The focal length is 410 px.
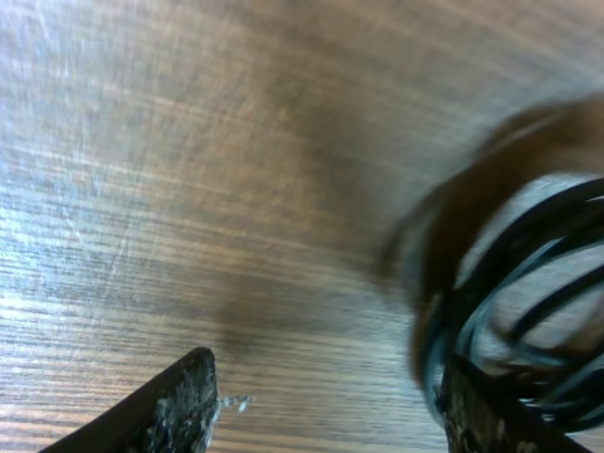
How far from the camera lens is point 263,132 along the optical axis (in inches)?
3.27

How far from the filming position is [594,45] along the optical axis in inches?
3.28

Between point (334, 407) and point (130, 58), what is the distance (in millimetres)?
104

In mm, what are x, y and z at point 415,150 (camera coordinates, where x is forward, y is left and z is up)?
(89, -25, 17)

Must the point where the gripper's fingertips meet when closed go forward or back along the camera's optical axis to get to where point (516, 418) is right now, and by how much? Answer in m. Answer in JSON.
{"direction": "back", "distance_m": 0.034}

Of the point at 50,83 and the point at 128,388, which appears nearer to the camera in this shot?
the point at 50,83

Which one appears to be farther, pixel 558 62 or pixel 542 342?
pixel 542 342

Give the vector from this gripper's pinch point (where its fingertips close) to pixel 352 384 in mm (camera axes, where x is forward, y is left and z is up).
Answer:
(23, -8, -12)

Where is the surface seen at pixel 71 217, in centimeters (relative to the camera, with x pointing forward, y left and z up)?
(8.6, 4.6, 0.2)

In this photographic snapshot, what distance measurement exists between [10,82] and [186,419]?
69 mm

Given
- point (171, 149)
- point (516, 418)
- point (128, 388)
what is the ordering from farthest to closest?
1. point (128, 388)
2. point (171, 149)
3. point (516, 418)

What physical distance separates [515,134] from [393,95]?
0.03 meters

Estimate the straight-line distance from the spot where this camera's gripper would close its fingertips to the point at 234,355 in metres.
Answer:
0.03

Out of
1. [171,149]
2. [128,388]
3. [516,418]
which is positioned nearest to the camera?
[516,418]

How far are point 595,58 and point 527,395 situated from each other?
100mm

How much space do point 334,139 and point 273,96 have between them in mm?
15

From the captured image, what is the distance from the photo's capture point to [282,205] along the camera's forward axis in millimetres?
91

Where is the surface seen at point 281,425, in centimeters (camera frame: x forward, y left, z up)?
(12.1, 0.6, -5.9)

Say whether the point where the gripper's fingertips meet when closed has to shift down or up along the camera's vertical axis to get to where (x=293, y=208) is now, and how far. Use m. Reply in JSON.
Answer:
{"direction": "up", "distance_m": 0.038}

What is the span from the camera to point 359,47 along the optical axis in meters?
0.08

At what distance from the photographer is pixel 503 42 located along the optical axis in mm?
81

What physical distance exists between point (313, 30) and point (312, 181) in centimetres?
3.0

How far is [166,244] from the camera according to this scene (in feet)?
0.30

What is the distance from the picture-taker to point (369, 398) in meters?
0.12

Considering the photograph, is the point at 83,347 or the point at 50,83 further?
the point at 83,347

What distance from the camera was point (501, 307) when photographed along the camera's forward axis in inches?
4.40

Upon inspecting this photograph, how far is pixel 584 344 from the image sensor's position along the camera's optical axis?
0.408 feet
